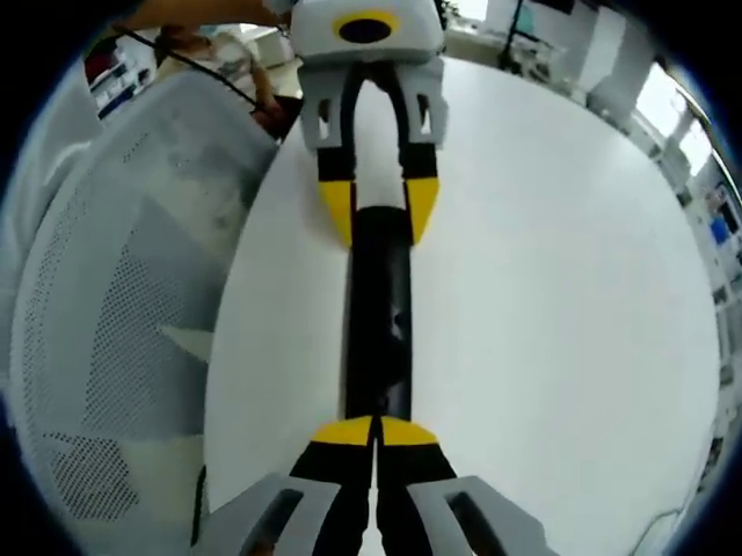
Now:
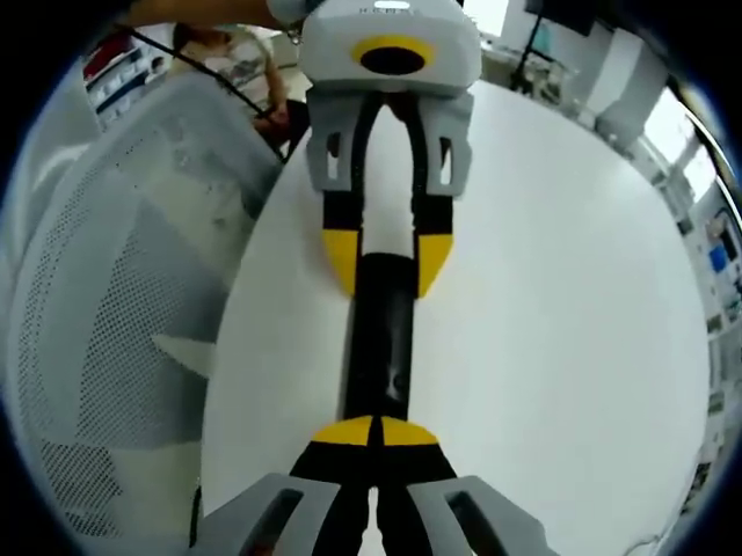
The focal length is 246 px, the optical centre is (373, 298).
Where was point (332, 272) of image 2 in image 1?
[330, 227]
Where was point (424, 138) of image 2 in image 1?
[403, 96]
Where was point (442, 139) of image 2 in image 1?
[419, 96]
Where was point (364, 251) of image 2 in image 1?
[358, 206]
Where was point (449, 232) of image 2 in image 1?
[434, 175]
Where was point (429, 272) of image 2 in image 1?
[421, 215]
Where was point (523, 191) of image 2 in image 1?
[510, 153]
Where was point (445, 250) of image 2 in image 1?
[433, 192]
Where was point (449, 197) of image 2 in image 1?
[431, 145]
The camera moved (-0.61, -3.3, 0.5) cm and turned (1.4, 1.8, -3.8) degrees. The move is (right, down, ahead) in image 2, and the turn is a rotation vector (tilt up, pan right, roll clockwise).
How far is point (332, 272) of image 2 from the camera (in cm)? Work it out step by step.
Match in image 1: (330, 227)
Lens distortion: small
Corrected for the turn = (330, 227) rotated by (-1.4, -1.8, 3.8) degrees = (327, 230)
Parallax in y = 230 - 272 = -42 px
Pixels from centre = 230 - 298 = -68 px
Depth = (focal length × move down - pixels from centre × move ahead) / parallax = (246 × (-3.3) - (-68) × 0.5) / (-42) = (-811.8 - (-34)) / (-42) = -777.8 / (-42) = 18.5 cm
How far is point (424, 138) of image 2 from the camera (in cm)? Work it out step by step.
Match in image 1: (403, 96)
Lens distortion: too large to triangulate
Estimated depth ≈ 11.1 cm
